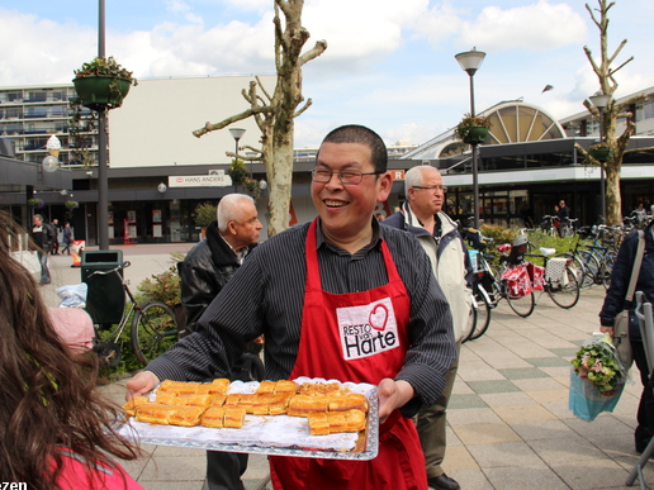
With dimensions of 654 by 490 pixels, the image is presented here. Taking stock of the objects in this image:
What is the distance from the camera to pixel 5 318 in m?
0.90

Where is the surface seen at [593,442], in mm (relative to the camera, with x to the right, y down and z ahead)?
(2068, 1533, 4610)

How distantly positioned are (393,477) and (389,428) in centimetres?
16

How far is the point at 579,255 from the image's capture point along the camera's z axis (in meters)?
13.2

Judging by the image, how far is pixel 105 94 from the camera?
6746 mm

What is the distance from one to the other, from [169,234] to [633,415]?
132 ft

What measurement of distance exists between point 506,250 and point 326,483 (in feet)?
36.3

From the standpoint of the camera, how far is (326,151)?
7.19ft

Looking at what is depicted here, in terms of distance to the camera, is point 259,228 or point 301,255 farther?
point 259,228

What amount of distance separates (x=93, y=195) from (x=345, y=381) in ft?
137

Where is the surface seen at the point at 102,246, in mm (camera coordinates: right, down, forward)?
(-2850, 15, 7325)

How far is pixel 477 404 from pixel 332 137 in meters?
4.14

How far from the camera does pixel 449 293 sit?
4.06m

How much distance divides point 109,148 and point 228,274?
54.7 meters

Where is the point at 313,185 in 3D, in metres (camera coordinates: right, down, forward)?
(-0.05, -0.23, 2.24)

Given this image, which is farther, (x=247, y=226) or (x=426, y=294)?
(x=247, y=226)

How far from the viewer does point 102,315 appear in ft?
21.9

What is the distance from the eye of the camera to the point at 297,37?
25.9 feet

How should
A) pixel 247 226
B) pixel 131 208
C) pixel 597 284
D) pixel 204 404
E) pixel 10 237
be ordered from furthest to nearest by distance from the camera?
1. pixel 131 208
2. pixel 597 284
3. pixel 247 226
4. pixel 204 404
5. pixel 10 237

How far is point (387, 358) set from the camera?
215 centimetres

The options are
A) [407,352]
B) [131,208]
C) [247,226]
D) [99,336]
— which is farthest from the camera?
[131,208]

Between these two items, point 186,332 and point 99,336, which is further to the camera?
point 99,336

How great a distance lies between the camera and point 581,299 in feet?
39.1
